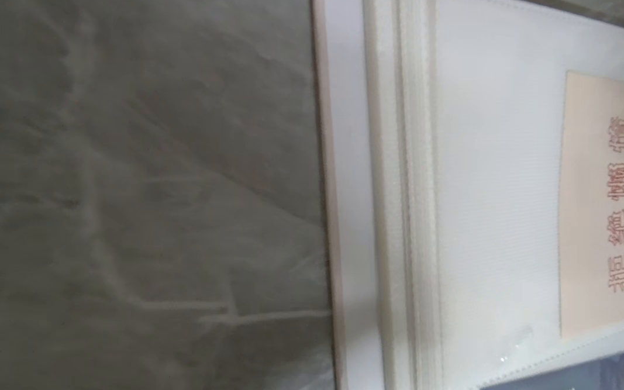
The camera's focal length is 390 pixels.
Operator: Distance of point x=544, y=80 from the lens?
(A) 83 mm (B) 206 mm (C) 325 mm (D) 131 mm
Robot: D
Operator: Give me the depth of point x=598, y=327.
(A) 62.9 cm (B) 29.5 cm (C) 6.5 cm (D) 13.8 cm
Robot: D
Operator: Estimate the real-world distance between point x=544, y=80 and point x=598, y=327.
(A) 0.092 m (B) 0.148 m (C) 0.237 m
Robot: A
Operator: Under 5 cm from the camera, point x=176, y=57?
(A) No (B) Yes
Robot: A
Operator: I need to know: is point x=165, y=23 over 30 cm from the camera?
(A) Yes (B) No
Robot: B
